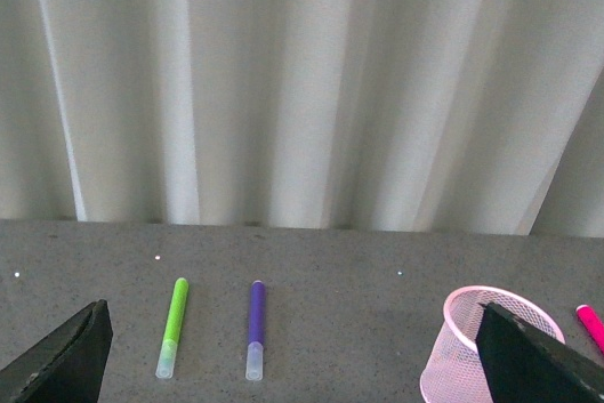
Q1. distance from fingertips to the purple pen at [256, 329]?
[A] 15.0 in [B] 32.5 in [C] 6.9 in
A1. [A] 15.0 in

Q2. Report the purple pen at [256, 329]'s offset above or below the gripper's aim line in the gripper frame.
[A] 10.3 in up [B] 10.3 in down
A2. [B] 10.3 in down

